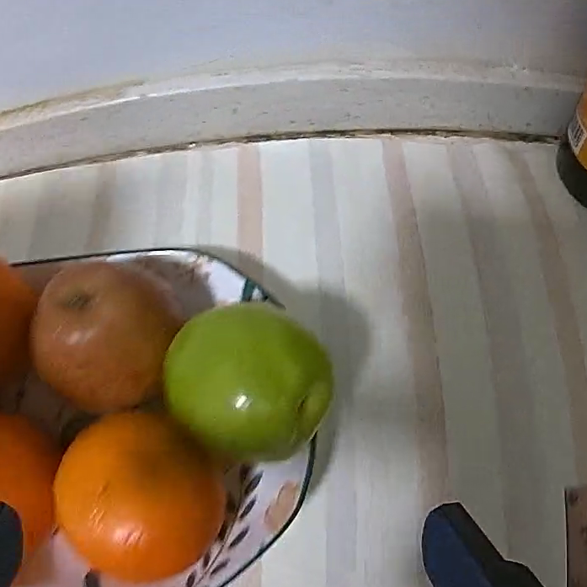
(1) Reading across the image the way English is read, which one comes earlier, the green apple or the orange located at column 136, row 493? Format: JSON
Solution: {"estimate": "the orange"}
(2) Which is horizontally closer to the image's right edge, the green apple or the orange located at column 136, row 493? Format: JSON
Solution: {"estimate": "the green apple"}
(3) If this photo were rotated 180 degrees, which would then sit nearer the bottom edge, the orange located at column 136, row 493 or the green apple? Format: JSON
Solution: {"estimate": "the green apple"}
